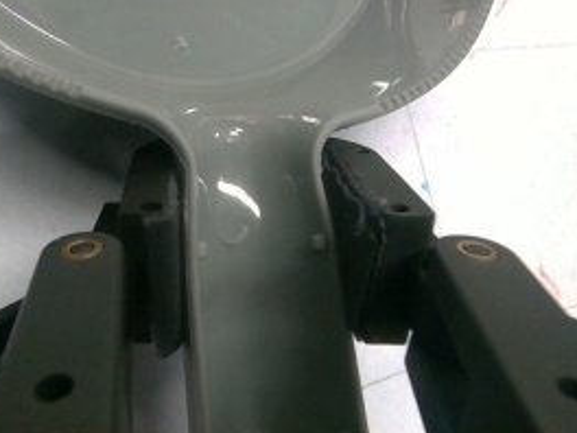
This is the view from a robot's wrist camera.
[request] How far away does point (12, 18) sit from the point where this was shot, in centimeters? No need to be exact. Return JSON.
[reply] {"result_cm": 9}
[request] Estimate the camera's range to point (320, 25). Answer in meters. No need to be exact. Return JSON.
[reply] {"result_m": 0.14}
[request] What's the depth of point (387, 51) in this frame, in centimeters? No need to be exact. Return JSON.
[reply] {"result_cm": 14}
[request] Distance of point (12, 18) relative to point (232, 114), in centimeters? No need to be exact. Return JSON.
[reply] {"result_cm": 5}
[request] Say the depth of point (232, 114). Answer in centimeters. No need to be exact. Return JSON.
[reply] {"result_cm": 10}
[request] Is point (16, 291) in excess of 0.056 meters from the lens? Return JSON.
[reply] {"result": true}
